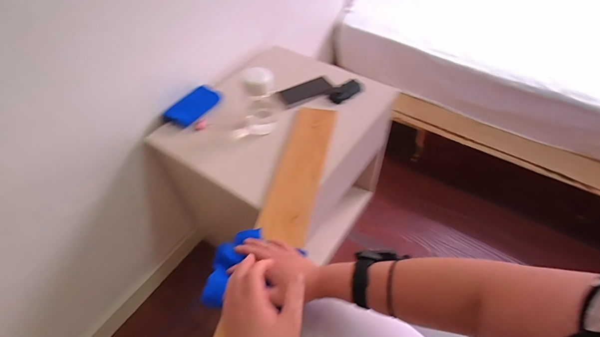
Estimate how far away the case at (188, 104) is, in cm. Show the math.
Edge pixels: (171, 122), (215, 90)
Actual size ~ 14.9 cm
Size in the image = sqrt((215 - 171)**2 + (122 - 90)**2) = 54 px
Focal length ~ 330 px
Depth = focal length * actual size / size in the image = 330 * 14.9 / 54 = 91.1 cm
